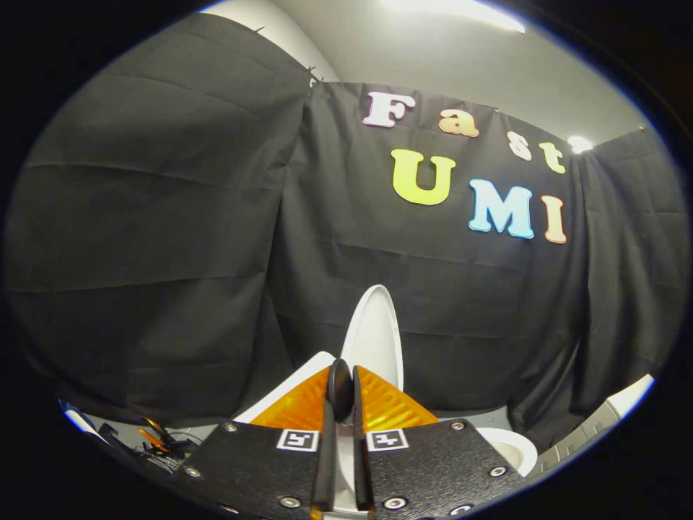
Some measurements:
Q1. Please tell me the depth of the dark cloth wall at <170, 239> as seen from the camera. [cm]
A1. 58.1

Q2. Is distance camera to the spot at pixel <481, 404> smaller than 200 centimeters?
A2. yes

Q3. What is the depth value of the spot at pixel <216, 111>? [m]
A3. 0.606

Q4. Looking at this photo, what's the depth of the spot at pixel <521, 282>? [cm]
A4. 97.5

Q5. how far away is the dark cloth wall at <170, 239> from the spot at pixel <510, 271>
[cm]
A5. 143.1

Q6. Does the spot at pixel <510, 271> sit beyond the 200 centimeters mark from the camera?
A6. no

